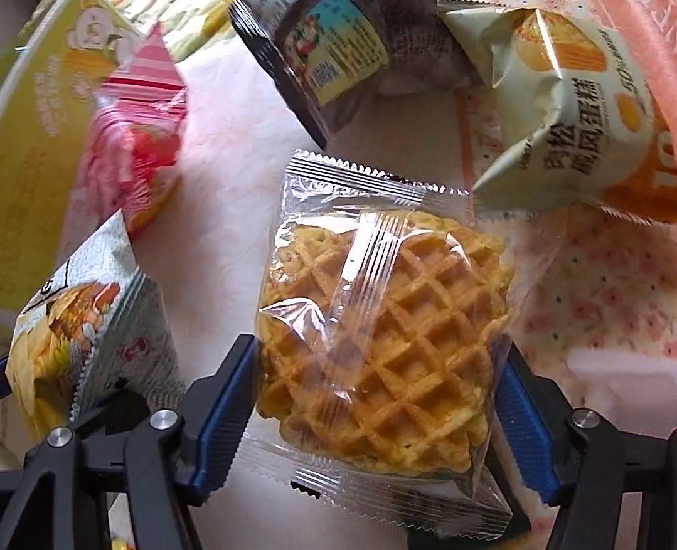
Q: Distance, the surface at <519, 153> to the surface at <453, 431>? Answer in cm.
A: 8.3 cm
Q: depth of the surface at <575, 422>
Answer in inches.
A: 2.6 in
